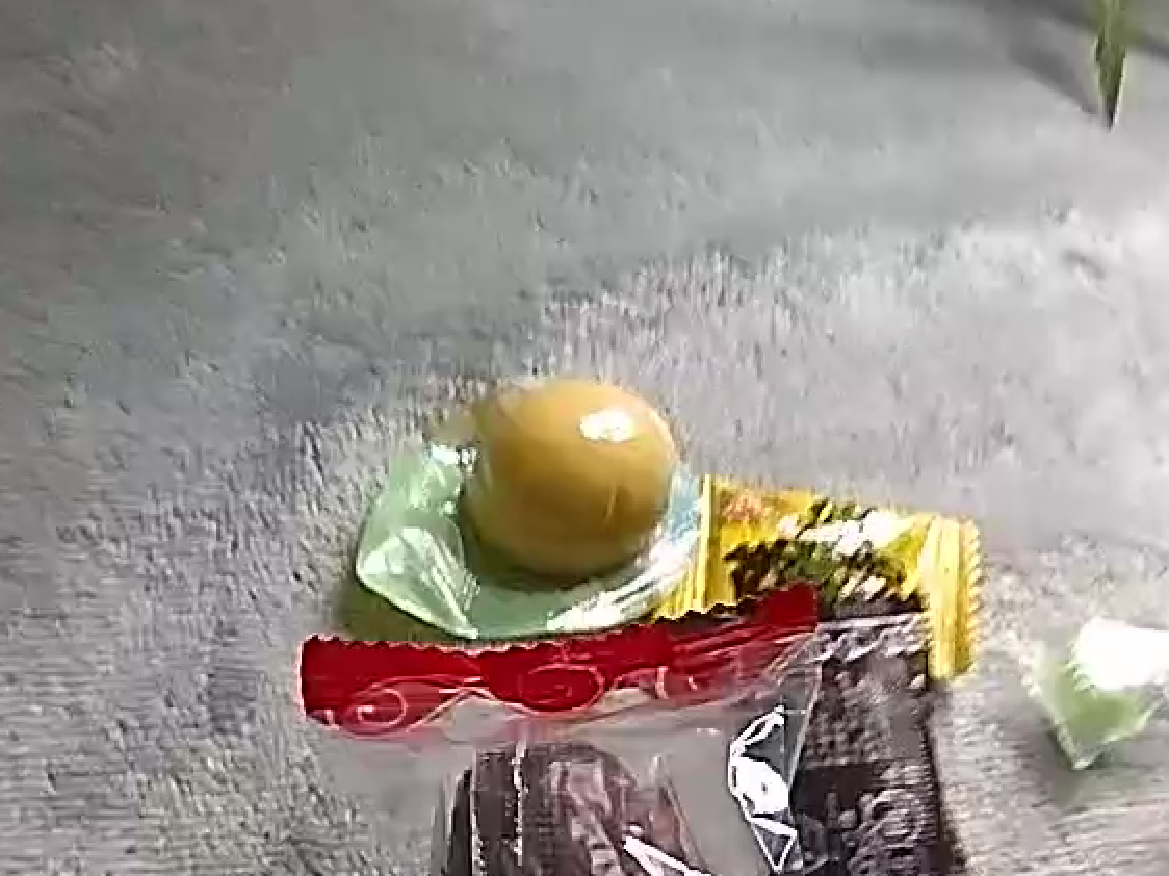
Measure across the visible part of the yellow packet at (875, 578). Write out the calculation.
Physical span ≈ 4.3 cm
Edges: (703, 535), (975, 603)
Apparent span = sqrt((975 - 703)^2 + (603 - 535)^2) = 280 px
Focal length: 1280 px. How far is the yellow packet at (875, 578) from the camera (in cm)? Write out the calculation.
Distance = focal length * physical span / apparent span = 1280 * 4.3 / 280 = 19.7 cm
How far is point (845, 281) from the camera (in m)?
0.226
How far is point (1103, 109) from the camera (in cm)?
28.6
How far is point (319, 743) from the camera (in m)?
0.160
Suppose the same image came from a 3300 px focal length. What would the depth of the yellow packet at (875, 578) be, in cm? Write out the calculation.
Distance = focal length * physical span / apparent span = 3300 * 4.3 / 280 = 50.7 cm
